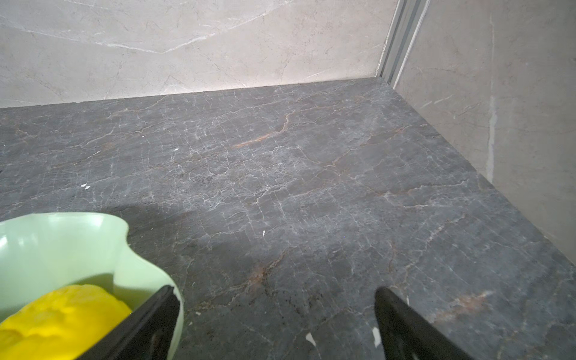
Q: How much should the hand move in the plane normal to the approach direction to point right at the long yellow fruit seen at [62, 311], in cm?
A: Move 11.8 centimeters left and 2.4 centimeters down.
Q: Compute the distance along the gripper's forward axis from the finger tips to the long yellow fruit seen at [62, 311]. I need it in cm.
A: 0.9 centimeters more.
